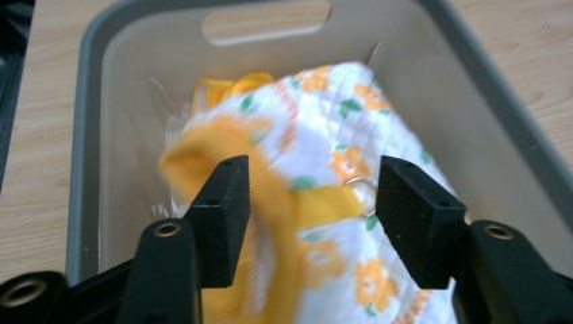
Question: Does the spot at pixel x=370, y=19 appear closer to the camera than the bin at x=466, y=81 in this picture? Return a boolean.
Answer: False

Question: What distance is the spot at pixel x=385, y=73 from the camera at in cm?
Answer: 22.4

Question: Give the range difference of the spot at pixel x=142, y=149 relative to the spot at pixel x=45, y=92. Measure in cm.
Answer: -5.4

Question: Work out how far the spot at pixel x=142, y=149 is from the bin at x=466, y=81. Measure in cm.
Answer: 18.6

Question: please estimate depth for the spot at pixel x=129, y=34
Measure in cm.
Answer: 16.0

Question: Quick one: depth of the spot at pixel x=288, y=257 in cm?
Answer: 14.0

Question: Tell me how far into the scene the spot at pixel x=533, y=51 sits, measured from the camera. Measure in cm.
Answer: 27.5

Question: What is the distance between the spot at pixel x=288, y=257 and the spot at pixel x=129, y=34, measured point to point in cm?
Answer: 14.6

